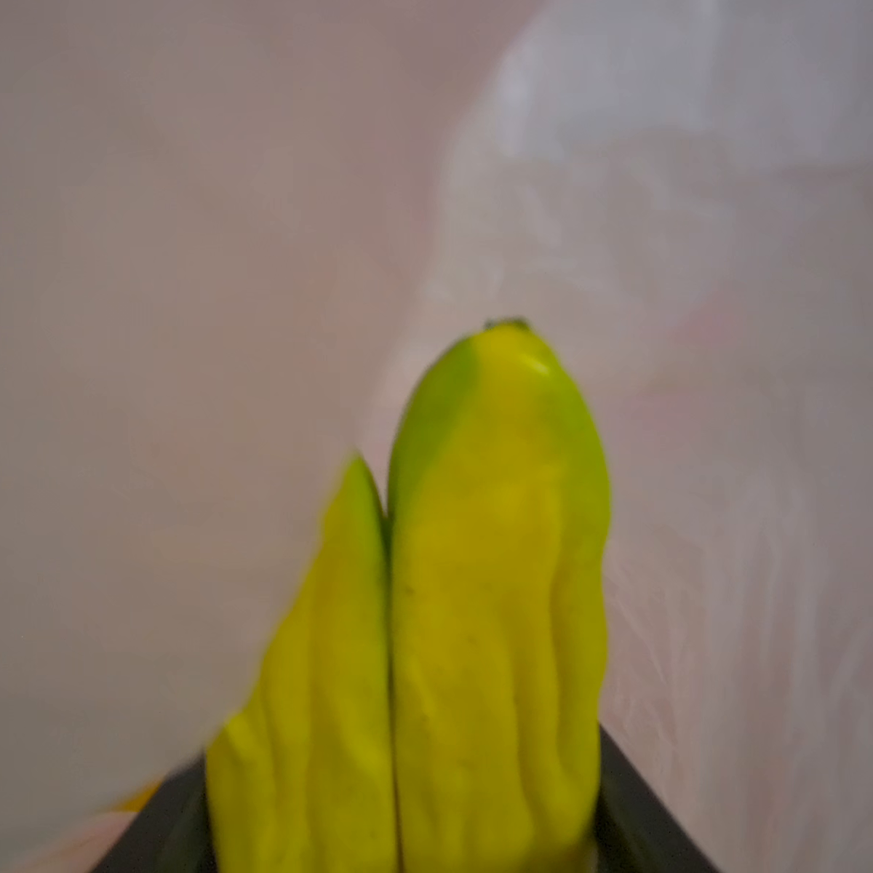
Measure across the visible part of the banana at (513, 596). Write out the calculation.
True span ≈ 2.8 cm
Edges: (392, 596), (602, 596)
Span in the image = 602 - 392 = 210 px
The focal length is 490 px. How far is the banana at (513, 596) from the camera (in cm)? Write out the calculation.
Depth = focal length * true span / span in the image = 490 * 2.8 / 210 = 6.5 cm
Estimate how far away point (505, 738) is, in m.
0.066
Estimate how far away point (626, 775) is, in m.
0.068
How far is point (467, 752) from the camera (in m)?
0.066
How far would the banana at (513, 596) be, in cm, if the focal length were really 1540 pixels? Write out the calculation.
Depth = focal length * true span / span in the image = 1540 * 2.8 / 210 = 20.5 cm
